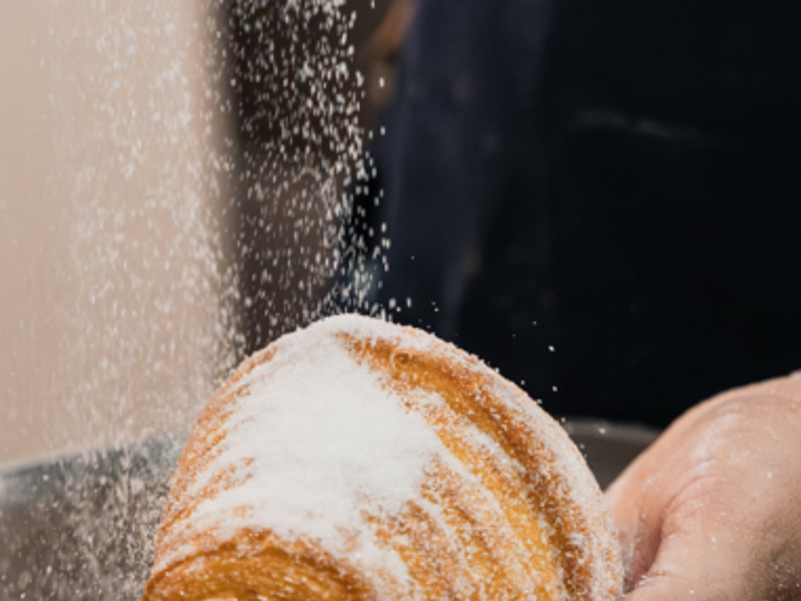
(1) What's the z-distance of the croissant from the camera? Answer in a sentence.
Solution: The distance from the camera to the croissant comes out to 35.2 cm.
